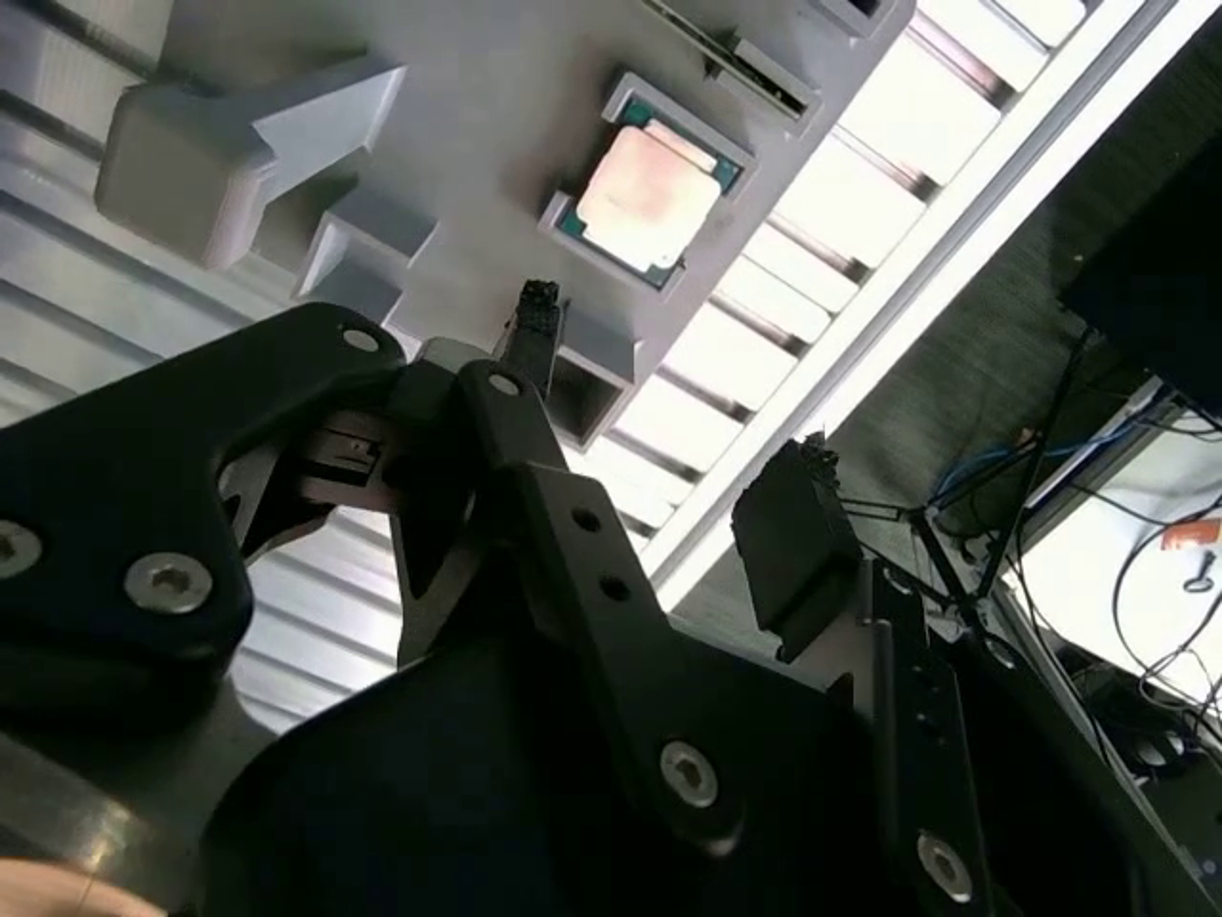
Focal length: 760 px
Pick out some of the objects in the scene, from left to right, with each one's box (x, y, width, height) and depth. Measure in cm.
1. gray plastic bracket: [95, 55, 310, 214]; 15.3 cm
2. gray plastic bracket: [294, 185, 141, 138]; 30.3 cm
3. gray plastic bracket: [538, 191, 147, 109]; 27.8 cm
4. gray plastic bracket: [548, 304, 90, 147]; 28.5 cm
5. square processor chip: [577, 120, 147, 153]; 27.3 cm
6. gray plastic bracket: [601, 73, 155, 128]; 25.7 cm
7. gray plastic bracket: [710, 34, 113, 102]; 23.9 cm

